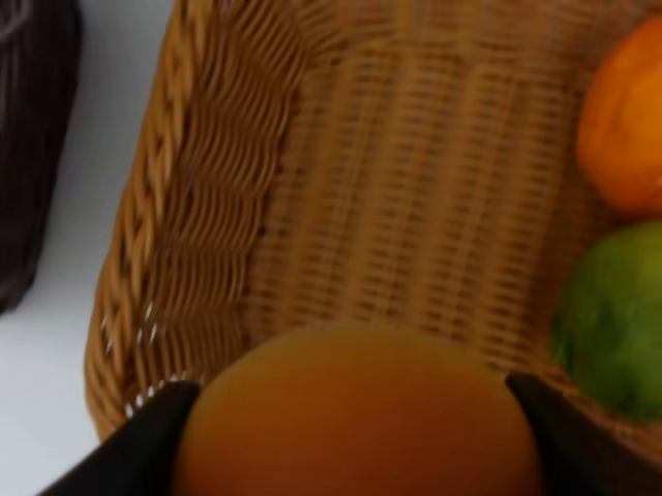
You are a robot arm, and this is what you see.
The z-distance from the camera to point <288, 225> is 24.7 cm.
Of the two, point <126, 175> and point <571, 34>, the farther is point <126, 175>.
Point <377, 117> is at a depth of 24.8 cm.
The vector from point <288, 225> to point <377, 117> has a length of 5.6 cm.
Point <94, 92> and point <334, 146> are 10.7 cm apart.
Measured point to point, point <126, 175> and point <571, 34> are 18.4 cm apart.
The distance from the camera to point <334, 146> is 24.8 cm.
